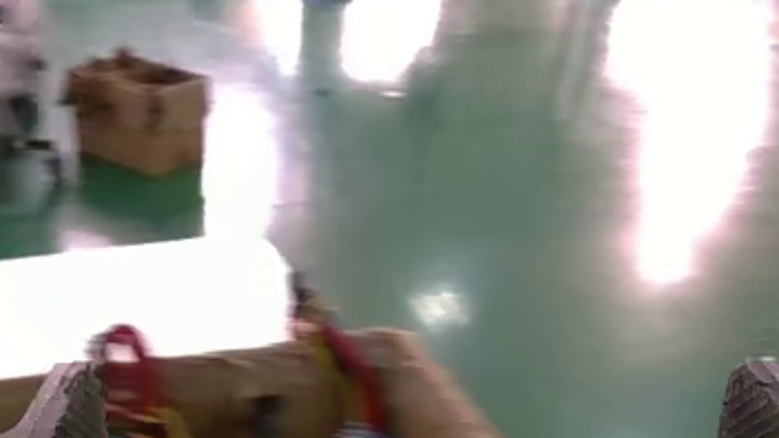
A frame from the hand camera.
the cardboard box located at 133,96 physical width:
0.4 m.
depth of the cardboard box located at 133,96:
2.8 m.
